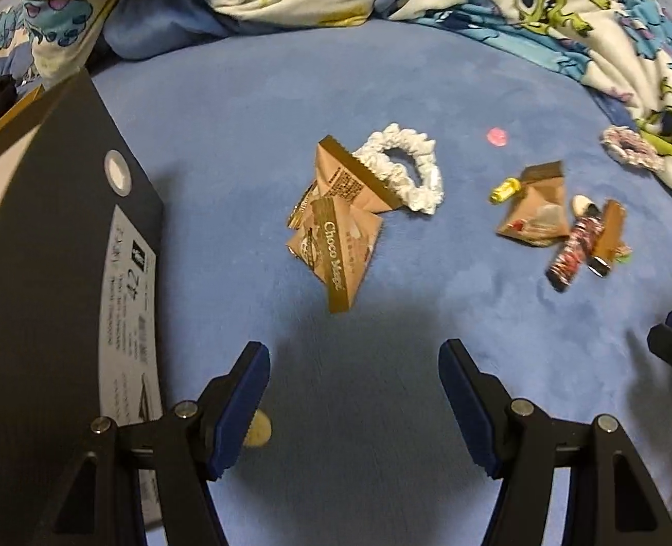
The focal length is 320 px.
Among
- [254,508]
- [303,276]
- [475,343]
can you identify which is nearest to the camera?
[254,508]

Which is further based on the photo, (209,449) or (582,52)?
(582,52)

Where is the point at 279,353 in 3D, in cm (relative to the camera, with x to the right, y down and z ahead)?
(-2.9, 4.0, 15.4)

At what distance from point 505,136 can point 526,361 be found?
0.613ft

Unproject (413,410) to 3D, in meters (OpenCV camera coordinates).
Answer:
(0.036, 0.066, 0.138)

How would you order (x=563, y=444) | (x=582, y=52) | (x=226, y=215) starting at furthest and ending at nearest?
1. (x=582, y=52)
2. (x=226, y=215)
3. (x=563, y=444)

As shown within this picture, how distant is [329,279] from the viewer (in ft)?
0.496

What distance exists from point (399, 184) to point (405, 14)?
370mm

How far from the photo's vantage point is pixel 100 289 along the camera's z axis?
10.8 cm

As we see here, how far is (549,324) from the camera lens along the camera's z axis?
0.494 ft

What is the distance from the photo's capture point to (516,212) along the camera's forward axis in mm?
162

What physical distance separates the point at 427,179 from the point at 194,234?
5.97 inches

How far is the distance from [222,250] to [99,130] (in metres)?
0.103

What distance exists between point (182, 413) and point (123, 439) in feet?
0.067

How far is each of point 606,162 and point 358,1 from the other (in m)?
0.368

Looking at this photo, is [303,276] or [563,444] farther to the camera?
[303,276]

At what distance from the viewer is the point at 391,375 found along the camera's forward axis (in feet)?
0.480

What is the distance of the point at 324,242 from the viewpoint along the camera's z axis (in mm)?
144

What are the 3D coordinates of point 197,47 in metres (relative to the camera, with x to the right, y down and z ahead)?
(-0.213, -0.331, 0.348)

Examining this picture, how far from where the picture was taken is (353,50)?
29.8cm

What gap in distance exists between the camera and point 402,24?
0.343m

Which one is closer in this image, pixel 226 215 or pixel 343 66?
pixel 226 215

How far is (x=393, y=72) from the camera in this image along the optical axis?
27.1 cm
